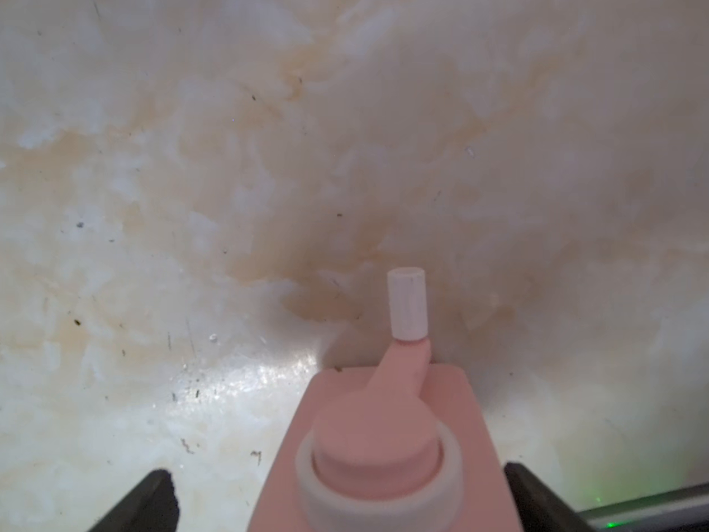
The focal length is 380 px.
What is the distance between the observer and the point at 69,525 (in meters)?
0.158

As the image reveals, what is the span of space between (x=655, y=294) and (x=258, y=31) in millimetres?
160

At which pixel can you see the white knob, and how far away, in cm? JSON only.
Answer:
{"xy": [407, 303], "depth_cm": 12.0}

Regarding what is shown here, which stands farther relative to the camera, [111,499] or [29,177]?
[111,499]

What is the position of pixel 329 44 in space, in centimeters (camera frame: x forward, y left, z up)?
(12.5, 0.9, 6.7)

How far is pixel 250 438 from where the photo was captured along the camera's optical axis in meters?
0.150

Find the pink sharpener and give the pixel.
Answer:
(377, 506)

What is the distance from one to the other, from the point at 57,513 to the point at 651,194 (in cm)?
26.7

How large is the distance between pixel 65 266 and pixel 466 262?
151 millimetres

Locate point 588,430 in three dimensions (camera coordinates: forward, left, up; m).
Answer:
(0.149, -0.090, -0.060)

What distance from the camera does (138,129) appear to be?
12.9cm

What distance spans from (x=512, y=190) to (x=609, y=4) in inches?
2.25

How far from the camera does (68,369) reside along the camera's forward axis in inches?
5.71

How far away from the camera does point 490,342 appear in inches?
5.62

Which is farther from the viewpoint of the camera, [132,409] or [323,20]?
[132,409]

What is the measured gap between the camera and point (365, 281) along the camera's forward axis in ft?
0.454

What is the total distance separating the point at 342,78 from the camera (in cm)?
12.7

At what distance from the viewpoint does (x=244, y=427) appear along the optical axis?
149mm
